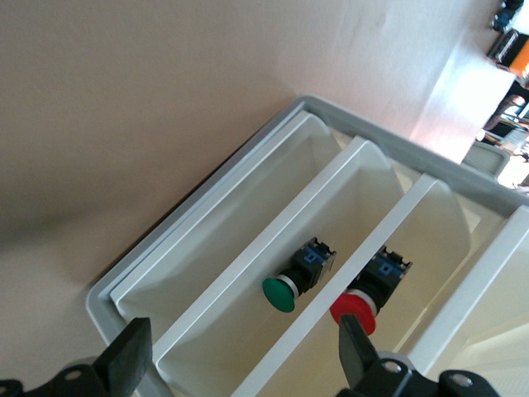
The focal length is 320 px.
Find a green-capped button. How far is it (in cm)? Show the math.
Pixel: (281, 294)
Opposite edges: (264, 279), (294, 309)
Apparent size = sqrt((294 - 264)^2 + (309 - 279)^2) = 42 px
True size: about 4.0 cm
Depth = focal length * true size / apparent size = 320 * 4.0 / 42 = 30.5 cm
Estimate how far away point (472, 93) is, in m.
0.816
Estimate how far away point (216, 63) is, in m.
0.238
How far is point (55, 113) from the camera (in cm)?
18.2
